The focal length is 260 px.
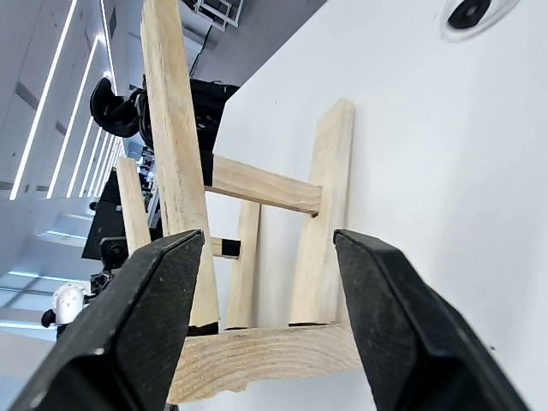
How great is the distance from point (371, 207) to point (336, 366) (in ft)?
0.41

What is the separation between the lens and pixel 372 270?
0.07m

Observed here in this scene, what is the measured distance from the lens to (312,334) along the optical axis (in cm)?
18.0

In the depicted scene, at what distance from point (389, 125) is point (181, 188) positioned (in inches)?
7.31

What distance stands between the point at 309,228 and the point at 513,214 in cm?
14.3

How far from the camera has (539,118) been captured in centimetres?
14.1

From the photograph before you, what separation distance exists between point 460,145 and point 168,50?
199mm

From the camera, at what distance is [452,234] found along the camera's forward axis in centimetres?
16.3

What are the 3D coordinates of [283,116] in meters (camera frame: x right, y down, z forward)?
(0.020, -0.170, 0.417)

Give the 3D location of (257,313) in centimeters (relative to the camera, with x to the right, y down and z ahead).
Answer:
(-1.8, 12.0, 33.8)

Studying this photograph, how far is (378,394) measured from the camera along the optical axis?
6.8 cm

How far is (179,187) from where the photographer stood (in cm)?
15.5

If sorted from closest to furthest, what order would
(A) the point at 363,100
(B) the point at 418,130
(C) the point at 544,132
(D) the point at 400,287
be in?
(D) the point at 400,287 < (C) the point at 544,132 < (B) the point at 418,130 < (A) the point at 363,100

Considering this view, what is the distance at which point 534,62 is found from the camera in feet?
0.49

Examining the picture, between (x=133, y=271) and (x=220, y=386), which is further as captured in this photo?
(x=220, y=386)

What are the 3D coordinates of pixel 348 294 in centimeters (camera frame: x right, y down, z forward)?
(2.7, 2.5, 9.0)

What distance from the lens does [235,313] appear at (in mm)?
346

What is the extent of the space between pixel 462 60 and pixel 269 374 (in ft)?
0.84

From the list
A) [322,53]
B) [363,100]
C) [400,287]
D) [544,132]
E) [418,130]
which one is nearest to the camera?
[400,287]

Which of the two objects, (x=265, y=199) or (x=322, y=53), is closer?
(x=265, y=199)

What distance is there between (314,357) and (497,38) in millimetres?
246

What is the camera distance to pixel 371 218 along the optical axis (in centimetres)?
22.0

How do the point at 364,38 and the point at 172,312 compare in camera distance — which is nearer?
the point at 172,312
